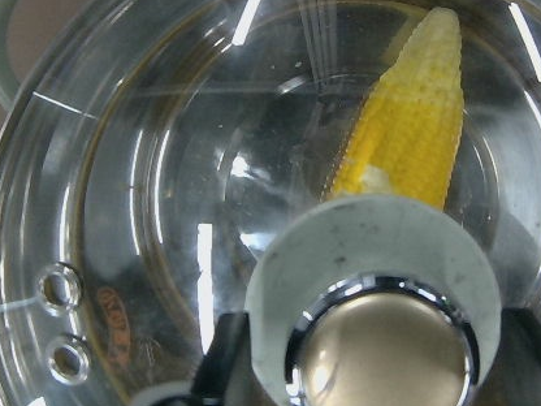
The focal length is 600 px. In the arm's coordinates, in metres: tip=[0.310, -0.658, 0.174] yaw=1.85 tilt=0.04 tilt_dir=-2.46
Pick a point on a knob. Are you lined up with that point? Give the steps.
Knob: pixel (379, 359)
Spot straight below the gripper: (375, 341)
Offset right in the picture ≈ 0.000 m
Offset up in the picture ≈ 0.006 m (measured in the arm's xy plane; from this camera angle, the point appears below the landing spot)
Picture right, in the arm's axes = (cos(yaw), sin(yaw)) = (cos(1.85), sin(1.85)) = (-0.276, 0.961)
Picture up, in the arm's axes = (-sin(yaw), cos(yaw)) = (-0.961, -0.276)
Move = offset right × picture right + offset up × picture up = 0.000 × (-0.276, 0.961) + 0.006 × (-0.961, -0.276) = (-0.006, -0.002) m
New position = tip + move = (0.310, -0.658) + (-0.006, -0.002) = (0.304, -0.660) m
Length of the move = √((-0.006)² + (-0.002)²) = 0.006 m
Lined up (within 0.02 m)? 0.006 < 0.02, so yes
